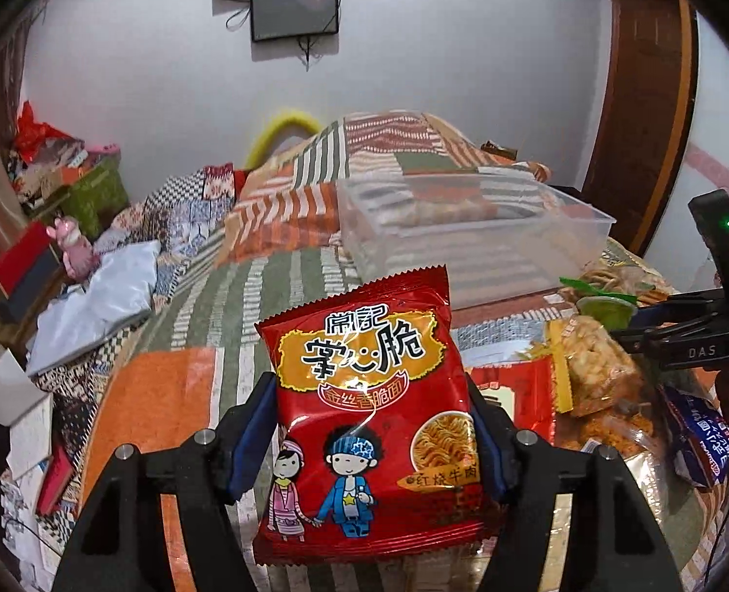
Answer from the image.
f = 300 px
point (x=417, y=387) camera range:
98 mm
sensor-to-point (x=363, y=444) distance:
87 mm
red noodle snack packet (x, y):
(x=367, y=415)
